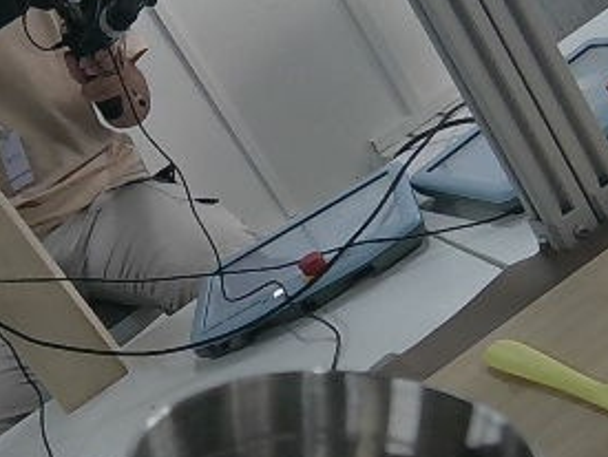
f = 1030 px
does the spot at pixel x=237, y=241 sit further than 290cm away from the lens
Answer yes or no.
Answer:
no
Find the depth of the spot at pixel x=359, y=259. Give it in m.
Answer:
Close to 1.100m.
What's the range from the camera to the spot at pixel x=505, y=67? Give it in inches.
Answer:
It's 25.7in away.
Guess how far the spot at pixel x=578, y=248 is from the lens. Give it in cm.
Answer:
It's roughly 67.5cm from the lens.
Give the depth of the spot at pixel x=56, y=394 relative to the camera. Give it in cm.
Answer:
Maybe 124.3cm.
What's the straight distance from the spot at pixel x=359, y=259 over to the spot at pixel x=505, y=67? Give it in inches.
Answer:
I'd say 18.6in.
